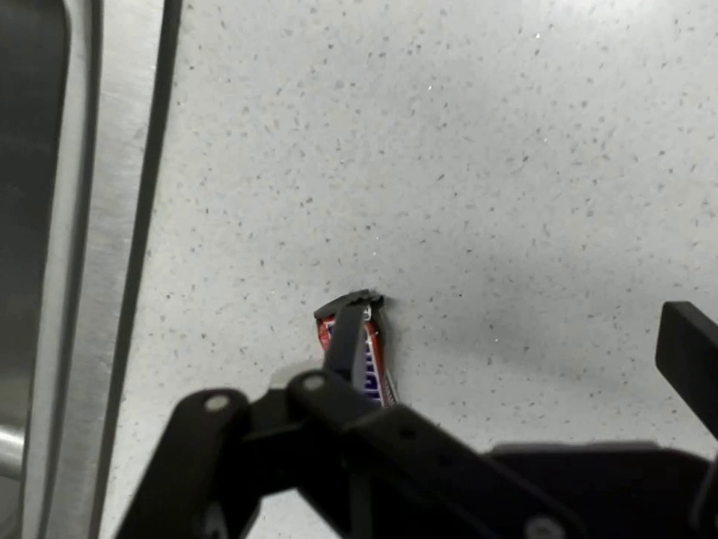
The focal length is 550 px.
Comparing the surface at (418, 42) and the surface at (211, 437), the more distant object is the surface at (418, 42).
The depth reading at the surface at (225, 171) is 269 millimeters.
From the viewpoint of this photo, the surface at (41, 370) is 320 millimeters away.
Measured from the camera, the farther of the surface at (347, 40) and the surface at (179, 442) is the surface at (347, 40).
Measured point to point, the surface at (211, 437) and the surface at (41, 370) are 268 millimeters apart.
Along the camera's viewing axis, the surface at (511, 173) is 251 millimeters out.
